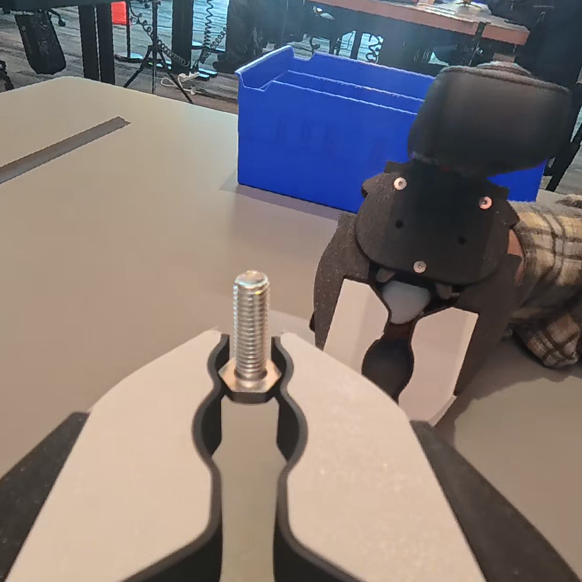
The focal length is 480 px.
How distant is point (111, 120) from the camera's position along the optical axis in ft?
2.099

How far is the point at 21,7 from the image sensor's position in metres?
2.077

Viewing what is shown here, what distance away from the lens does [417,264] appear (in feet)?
0.781

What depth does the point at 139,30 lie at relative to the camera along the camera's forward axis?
527.2 cm

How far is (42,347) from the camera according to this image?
0.270 m

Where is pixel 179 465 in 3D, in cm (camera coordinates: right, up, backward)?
(-1.9, -3.1, -7.7)

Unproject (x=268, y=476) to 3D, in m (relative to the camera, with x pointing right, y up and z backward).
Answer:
(-0.011, -0.093, -0.224)

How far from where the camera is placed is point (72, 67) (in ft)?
12.525

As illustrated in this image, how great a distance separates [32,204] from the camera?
414mm

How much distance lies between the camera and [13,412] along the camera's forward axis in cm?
22.7

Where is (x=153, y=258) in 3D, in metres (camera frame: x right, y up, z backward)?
(-0.109, 0.021, -0.377)

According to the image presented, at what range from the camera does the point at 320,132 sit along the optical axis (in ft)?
1.588
